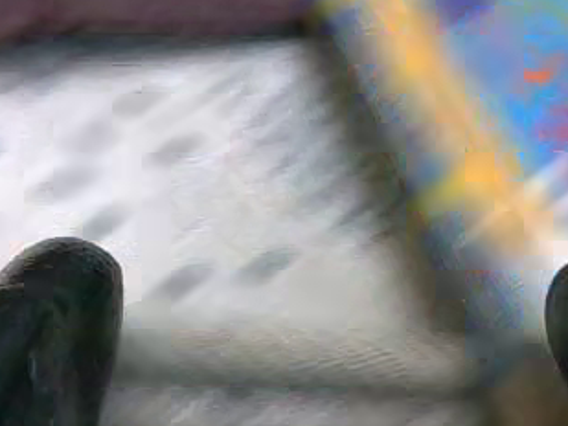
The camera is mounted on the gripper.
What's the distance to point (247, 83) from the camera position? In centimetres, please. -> 15.7
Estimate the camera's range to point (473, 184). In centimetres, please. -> 13.9
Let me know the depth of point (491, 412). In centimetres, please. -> 12.3
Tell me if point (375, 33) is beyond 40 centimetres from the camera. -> nope
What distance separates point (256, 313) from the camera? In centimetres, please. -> 12.0
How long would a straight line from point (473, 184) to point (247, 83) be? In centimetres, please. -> 5.2
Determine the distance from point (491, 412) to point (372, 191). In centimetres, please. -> 4.7
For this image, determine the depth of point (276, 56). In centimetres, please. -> 16.5
